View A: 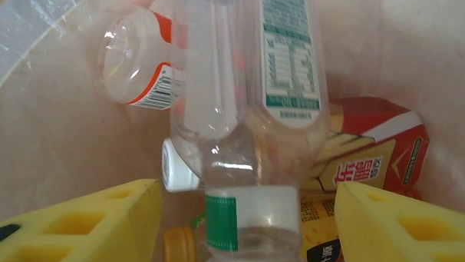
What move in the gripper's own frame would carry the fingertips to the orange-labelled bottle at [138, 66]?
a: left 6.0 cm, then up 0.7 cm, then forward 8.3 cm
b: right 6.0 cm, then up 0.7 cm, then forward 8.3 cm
a
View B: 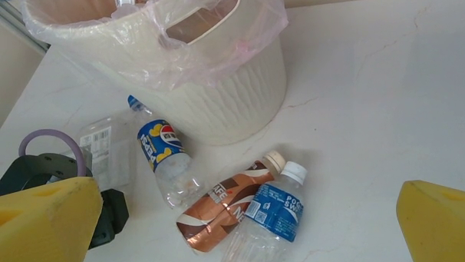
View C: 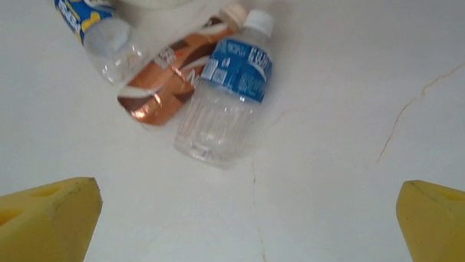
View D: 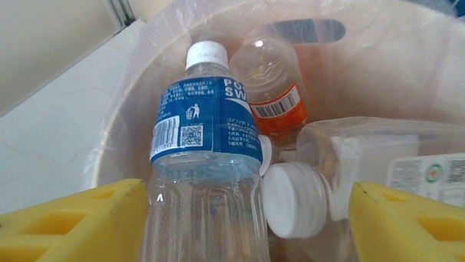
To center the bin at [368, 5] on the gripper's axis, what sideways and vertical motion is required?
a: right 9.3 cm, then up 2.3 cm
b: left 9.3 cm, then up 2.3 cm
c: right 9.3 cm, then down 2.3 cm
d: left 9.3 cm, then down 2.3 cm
a
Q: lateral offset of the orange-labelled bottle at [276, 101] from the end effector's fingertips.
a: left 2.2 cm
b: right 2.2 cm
b
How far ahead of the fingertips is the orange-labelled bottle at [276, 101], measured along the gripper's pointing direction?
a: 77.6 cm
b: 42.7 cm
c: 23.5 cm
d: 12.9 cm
d
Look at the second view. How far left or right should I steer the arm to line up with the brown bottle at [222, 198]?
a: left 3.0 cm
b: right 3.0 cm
a
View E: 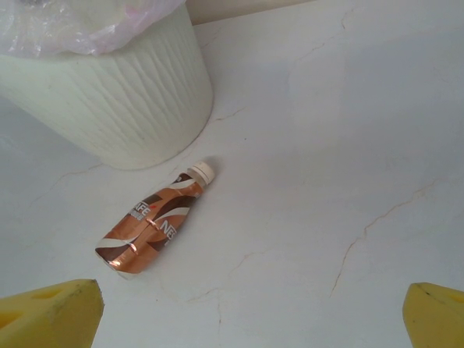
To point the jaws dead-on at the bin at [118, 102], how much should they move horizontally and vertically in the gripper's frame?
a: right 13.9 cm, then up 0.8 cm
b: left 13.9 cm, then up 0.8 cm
b
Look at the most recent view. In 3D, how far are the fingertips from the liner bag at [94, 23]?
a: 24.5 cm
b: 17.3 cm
a
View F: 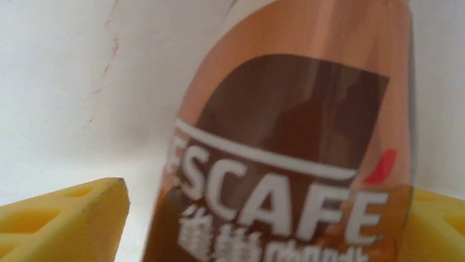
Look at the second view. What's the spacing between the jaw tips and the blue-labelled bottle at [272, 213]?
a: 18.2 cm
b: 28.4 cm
b
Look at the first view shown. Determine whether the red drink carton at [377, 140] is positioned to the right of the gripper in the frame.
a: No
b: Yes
b
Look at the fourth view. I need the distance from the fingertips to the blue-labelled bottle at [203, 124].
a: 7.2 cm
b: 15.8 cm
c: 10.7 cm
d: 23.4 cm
a
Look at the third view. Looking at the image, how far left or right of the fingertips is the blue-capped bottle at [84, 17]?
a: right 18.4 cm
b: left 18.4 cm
b
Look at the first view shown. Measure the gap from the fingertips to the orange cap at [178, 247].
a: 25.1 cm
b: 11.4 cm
b
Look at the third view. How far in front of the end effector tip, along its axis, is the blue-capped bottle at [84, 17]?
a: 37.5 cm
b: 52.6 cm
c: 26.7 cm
c
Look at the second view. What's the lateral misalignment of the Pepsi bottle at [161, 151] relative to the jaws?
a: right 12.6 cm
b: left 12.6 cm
b
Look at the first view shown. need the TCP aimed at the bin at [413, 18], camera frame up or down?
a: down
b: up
b
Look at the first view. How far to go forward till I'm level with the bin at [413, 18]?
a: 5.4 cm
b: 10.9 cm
b
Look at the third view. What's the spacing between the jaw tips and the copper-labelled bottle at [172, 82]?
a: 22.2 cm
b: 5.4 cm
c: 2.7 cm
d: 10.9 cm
a
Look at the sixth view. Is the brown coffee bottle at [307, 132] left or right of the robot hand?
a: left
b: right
b
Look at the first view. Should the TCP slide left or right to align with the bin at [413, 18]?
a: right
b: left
a
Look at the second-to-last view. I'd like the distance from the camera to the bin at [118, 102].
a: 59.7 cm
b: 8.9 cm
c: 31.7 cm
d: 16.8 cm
c
